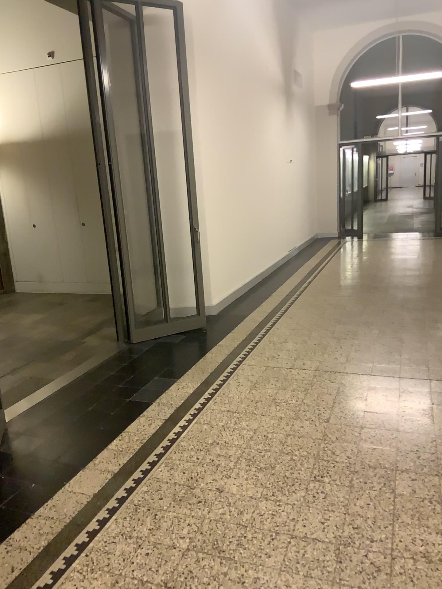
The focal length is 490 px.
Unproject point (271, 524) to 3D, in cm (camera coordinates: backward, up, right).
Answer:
(-213, -103, 23)

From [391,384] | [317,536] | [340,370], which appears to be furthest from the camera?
[340,370]

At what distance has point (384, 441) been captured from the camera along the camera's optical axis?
2727 mm

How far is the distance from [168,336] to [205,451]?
2.20 meters

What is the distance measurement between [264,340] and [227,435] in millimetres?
1710

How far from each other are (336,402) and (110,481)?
1.53m

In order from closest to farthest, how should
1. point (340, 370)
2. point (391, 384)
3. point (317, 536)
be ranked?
1. point (317, 536)
2. point (391, 384)
3. point (340, 370)

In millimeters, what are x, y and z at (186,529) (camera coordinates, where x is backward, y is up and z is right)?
(-2143, -1058, -147)

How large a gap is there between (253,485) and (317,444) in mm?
520

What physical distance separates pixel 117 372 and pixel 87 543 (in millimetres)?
1938

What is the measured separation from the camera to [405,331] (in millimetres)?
4527

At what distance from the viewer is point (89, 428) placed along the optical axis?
3074 millimetres

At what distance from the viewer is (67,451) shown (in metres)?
2.82

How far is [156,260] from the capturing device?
475 centimetres

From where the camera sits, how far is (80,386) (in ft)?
12.2

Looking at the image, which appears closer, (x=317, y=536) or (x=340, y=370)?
(x=317, y=536)

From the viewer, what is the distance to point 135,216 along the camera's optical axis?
183 inches

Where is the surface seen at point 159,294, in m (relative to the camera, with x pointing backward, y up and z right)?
(-4.82, -0.06, -0.60)

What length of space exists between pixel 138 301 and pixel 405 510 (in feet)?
10.2

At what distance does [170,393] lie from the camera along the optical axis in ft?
11.6

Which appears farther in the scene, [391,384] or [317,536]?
[391,384]

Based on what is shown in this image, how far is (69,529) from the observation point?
2070 millimetres
